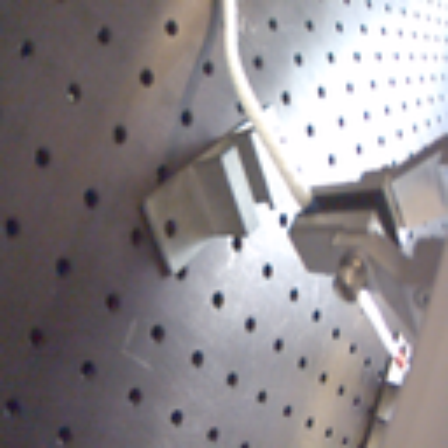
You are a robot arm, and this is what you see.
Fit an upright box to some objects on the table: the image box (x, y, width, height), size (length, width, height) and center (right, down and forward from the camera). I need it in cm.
- gray metal bracket: [144, 126, 143, 147]; [5.4, 2.9, 2.8]; [-0.4, -0.8, 16.3] cm

